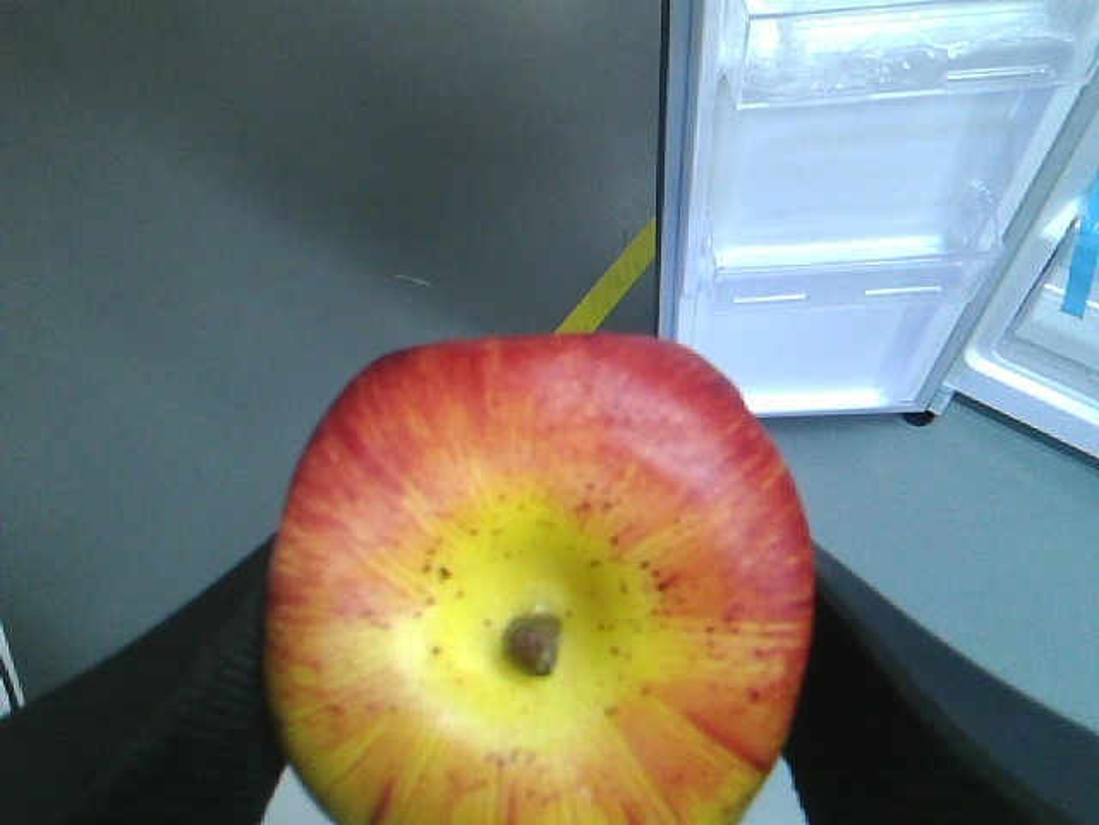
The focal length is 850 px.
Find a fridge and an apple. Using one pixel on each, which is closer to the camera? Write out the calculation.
Fridge: at (880, 164), depth ≈ 81.2 cm
Apple: at (540, 602), depth ≈ 9.8 cm
Depths: 9.8 < 81.2
Closer to the camera: apple
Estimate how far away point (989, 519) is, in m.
1.166
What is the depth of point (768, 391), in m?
1.165
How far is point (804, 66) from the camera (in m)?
0.649
